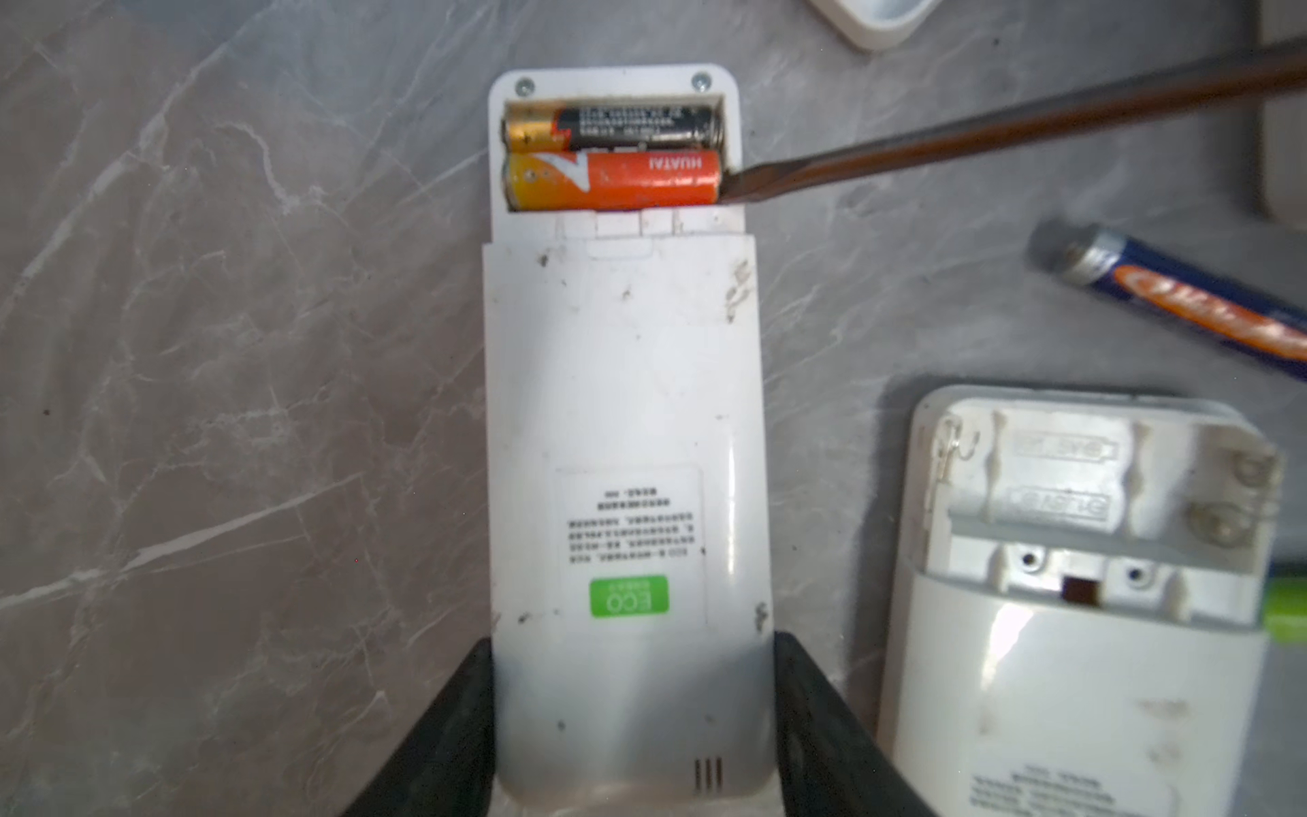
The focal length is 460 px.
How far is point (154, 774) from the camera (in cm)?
19.3
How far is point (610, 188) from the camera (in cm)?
9.1
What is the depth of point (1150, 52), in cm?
8.4
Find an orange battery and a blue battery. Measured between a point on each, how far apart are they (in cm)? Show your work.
Orange battery: at (660, 177), depth ≈ 9.0 cm
Blue battery: at (1100, 259), depth ≈ 8.2 cm
Gap across the image ≈ 8.1 cm
Depth gap = 9.0 − 8.2 = 0.8 cm
Distance = √(gap across the image² + depth gap²) = √(8.1² + 0.8²) = 8.1 cm
